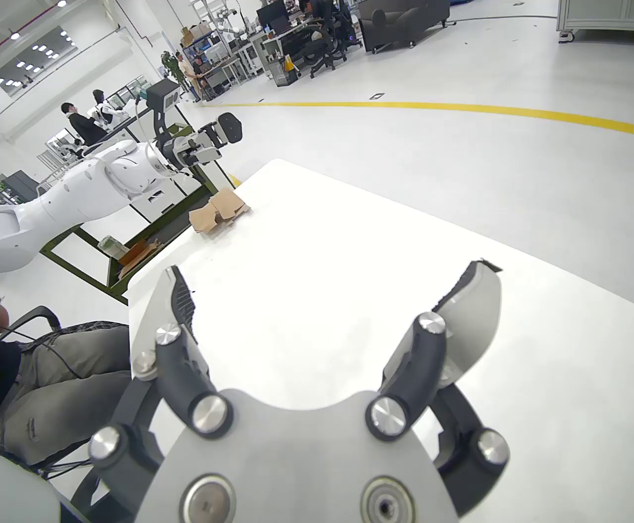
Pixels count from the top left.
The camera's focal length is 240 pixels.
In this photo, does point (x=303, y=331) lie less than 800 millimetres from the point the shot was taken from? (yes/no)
yes
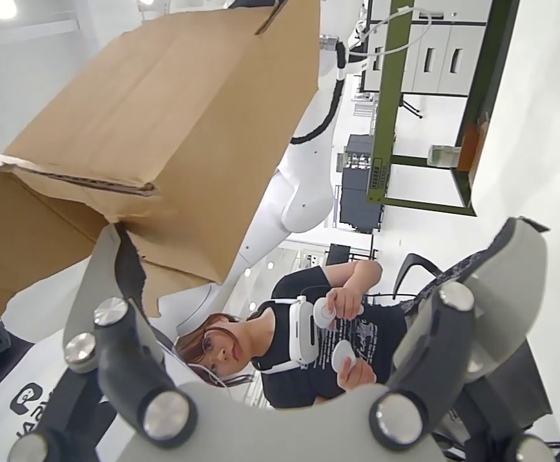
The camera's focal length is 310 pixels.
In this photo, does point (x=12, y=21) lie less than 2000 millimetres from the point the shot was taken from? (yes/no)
no
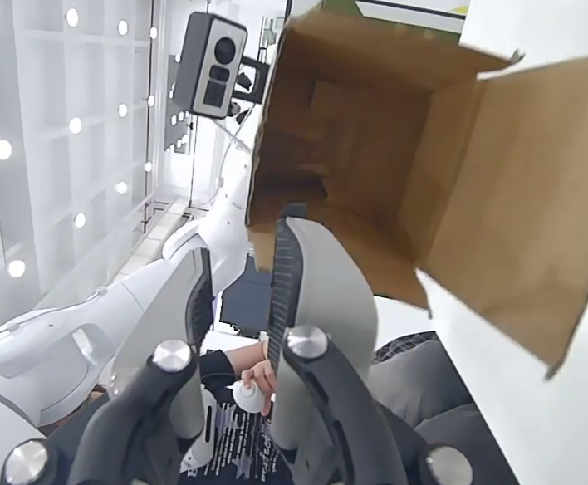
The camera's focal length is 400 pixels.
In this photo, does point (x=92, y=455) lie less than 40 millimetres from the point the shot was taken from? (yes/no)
no
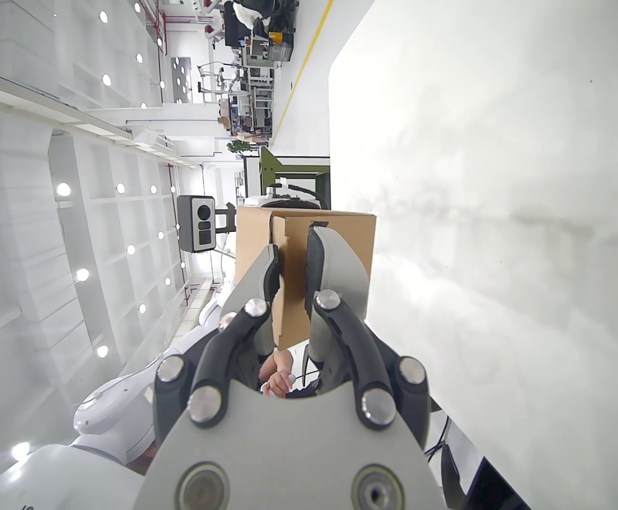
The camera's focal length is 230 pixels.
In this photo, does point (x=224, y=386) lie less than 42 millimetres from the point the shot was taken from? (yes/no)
no
